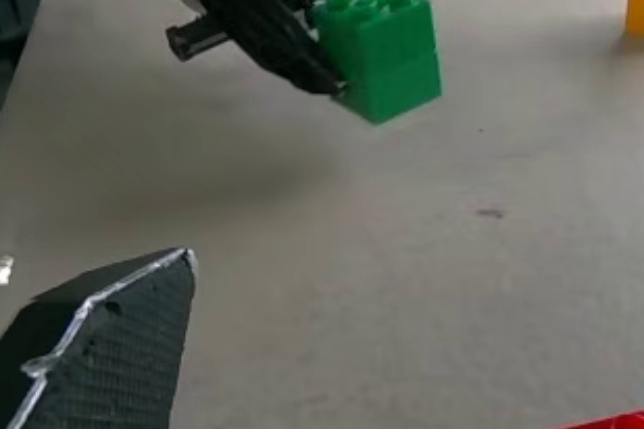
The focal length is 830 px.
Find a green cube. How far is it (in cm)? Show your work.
Position in the image: (378, 34)
Endpoints: (337, 64), (433, 27)
Span in the image = √((433 - 337)² + (64 - 27)²) = 103 px
Real span ≈ 3.7 cm
Depth = focal length × real span / span in the image = 830 × 3.7 / 103 = 29.8 cm
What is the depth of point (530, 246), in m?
0.267
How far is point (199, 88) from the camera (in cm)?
36.1
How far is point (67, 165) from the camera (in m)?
0.320
